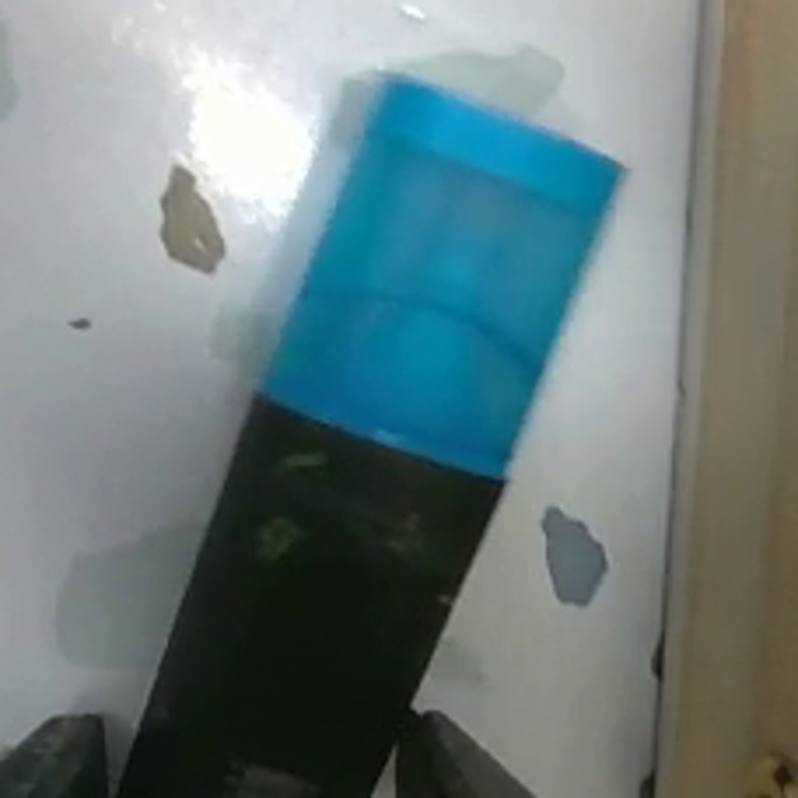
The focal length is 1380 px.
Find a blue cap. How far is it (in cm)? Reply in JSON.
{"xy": [470, 211], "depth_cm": 12.1}
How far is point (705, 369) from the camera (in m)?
0.145
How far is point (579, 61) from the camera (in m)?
0.140
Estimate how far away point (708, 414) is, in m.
0.144
